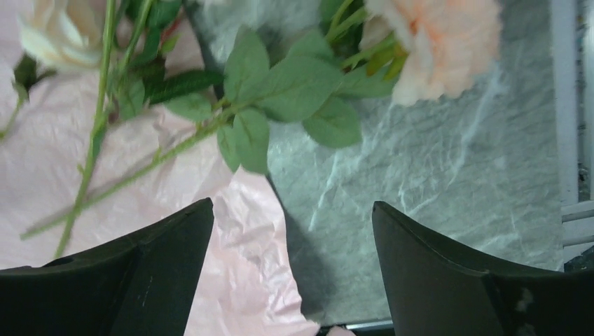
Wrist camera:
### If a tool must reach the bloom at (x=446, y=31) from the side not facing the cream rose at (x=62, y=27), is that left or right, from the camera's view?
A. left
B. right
B. right

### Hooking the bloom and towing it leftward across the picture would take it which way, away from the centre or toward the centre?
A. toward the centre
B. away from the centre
A. toward the centre

